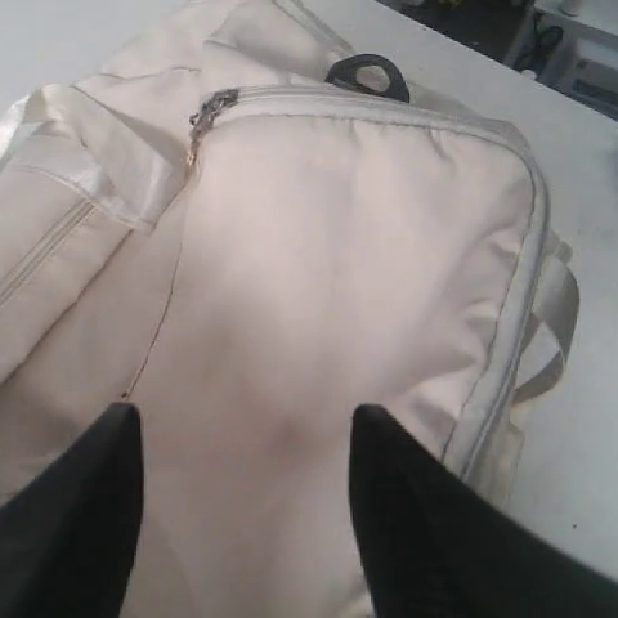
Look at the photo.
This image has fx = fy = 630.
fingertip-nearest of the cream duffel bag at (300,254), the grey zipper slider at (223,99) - the cream duffel bag
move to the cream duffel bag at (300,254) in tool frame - 0.027 m to the right; 0.022 m down; 0.185 m forward
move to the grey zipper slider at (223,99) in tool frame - 0.010 m to the left; 0.045 m up; 0.236 m forward
